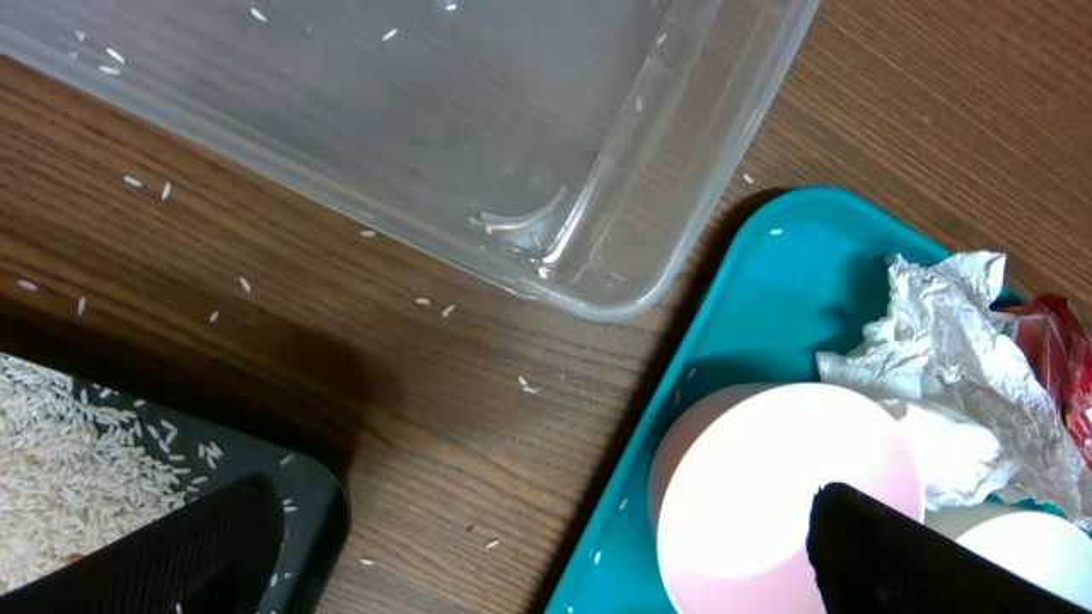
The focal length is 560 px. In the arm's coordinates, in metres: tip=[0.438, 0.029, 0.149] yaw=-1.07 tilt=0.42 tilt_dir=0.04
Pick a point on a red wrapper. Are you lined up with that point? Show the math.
Red wrapper: pixel (1051, 340)
Where the gripper would land: (476, 355)
Error right in the image ≈ 0.260 m
Error up in the image ≈ 0.009 m
Image right, in the arm's axes = (cos(yaw), sin(yaw)) = (cos(-1.07), sin(-1.07)) = (0.480, -0.877)
Image up, in the arm's axes = (-sin(yaw), cos(yaw)) = (0.877, 0.480)
Move = error right * image right + error up * image up = 0.260 * (0.480, -0.877) + 0.009 * (0.877, 0.480) = (0.133, -0.224) m
Target = tip + move = (0.438, 0.029) + (0.133, -0.224) = (0.571, -0.195) m
Distance to move = sqrt(0.133^2 + (-0.224)^2) = 0.261 m
Lined up (within 0.02 m)? 0.261 >= 0.02, so no
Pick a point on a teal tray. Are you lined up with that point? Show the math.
Teal tray: pixel (797, 290)
Where the gripper would land: (476, 355)
Error right in the image ≈ 0.151 m
Error up in the image ≈ 0.029 m
Image right, in the arm's axes = (cos(yaw), sin(yaw)) = (cos(-1.07), sin(-1.07)) = (0.480, -0.877)
Image up, in the arm's axes = (-sin(yaw), cos(yaw)) = (0.877, 0.480)
Move = error right * image right + error up * image up = 0.151 * (0.480, -0.877) + 0.029 * (0.877, 0.480) = (0.098, -0.119) m
Target = tip + move = (0.438, 0.029) + (0.098, -0.119) = (0.536, -0.090) m
Distance to move = sqrt(0.098^2 + (-0.119)^2) = 0.154 m
Lined up (within 0.02 m)? 0.154 >= 0.02, so no
